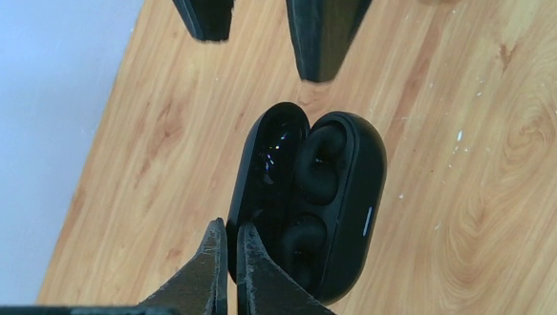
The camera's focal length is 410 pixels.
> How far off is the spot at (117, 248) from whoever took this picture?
approx. 555 millimeters
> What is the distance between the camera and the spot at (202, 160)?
approx. 508 millimeters
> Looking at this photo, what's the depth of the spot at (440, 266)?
approx. 356 millimeters
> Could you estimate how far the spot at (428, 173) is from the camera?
approx. 377 millimeters
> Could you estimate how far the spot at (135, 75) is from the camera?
approx. 605 millimeters
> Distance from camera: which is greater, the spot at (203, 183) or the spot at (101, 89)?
the spot at (101, 89)
